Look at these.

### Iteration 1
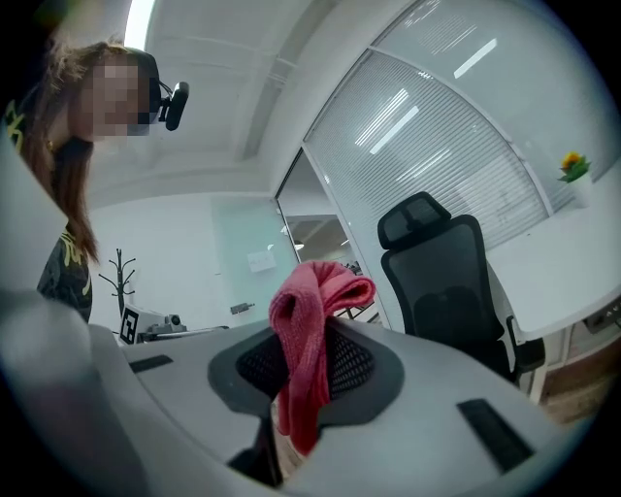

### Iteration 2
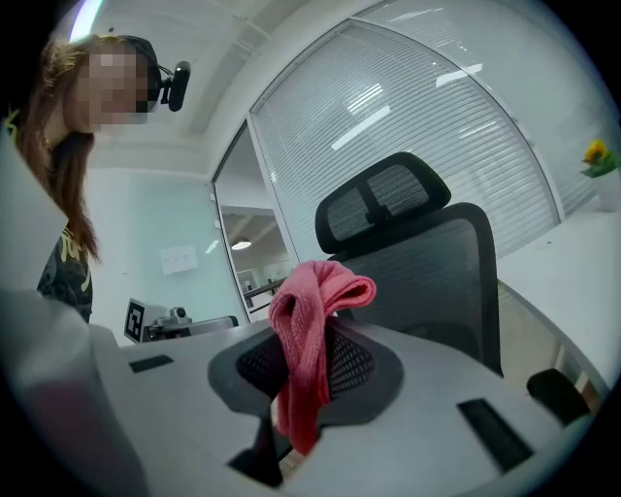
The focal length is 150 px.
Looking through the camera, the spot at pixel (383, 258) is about 42 cm away.
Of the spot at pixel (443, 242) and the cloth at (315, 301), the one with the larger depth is the spot at pixel (443, 242).
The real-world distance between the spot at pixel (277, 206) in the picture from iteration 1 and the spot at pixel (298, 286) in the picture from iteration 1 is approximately 206 cm.
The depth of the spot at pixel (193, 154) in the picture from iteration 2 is 140 cm.
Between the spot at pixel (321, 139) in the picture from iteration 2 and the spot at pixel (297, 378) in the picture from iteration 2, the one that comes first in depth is the spot at pixel (297, 378) in the picture from iteration 2.
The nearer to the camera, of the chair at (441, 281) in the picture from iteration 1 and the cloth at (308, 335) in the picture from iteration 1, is the cloth.
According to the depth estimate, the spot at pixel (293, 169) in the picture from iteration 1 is 164 cm from the camera.
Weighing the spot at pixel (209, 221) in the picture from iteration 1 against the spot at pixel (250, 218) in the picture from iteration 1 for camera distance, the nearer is the spot at pixel (209, 221) in the picture from iteration 1.
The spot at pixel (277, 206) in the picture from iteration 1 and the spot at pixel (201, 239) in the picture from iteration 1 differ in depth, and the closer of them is the spot at pixel (201, 239) in the picture from iteration 1.
